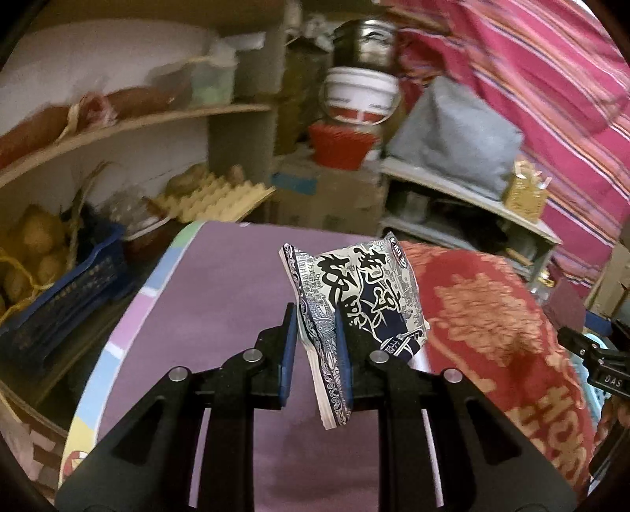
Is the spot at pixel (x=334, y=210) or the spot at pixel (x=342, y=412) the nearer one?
The spot at pixel (x=342, y=412).
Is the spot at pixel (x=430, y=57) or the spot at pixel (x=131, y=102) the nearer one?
The spot at pixel (x=131, y=102).
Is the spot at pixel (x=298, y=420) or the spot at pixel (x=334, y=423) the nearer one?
The spot at pixel (x=334, y=423).
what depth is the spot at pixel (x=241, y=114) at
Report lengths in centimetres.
Approximately 64.6 cm.
